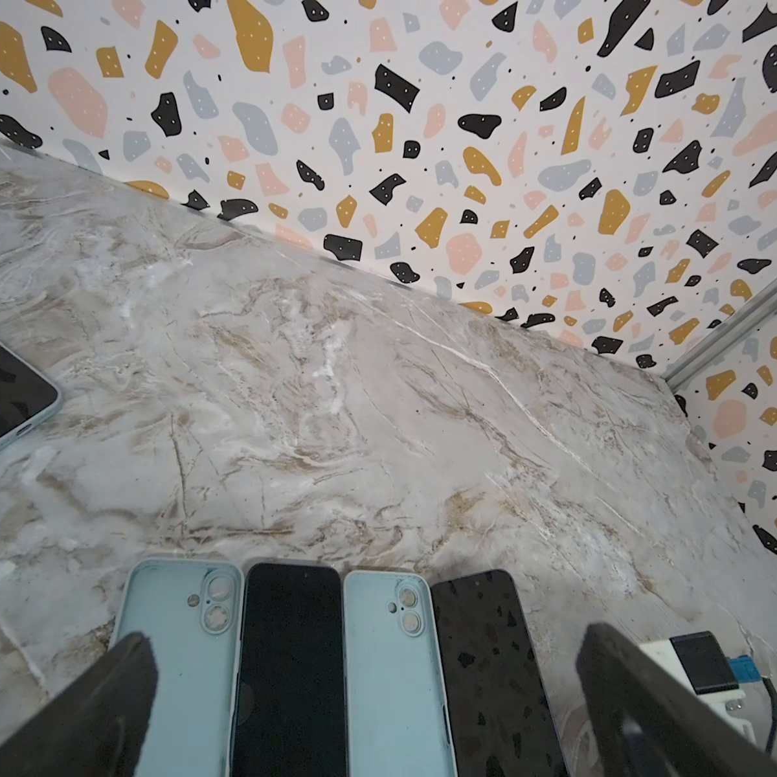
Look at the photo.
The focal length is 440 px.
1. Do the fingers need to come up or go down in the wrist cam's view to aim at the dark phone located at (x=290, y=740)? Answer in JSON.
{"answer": "down"}
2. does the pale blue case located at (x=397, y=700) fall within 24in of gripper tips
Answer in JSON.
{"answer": true}
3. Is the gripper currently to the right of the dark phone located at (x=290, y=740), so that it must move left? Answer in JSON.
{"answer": true}
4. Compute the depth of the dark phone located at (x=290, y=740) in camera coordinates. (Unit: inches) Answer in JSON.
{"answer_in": 10.5}
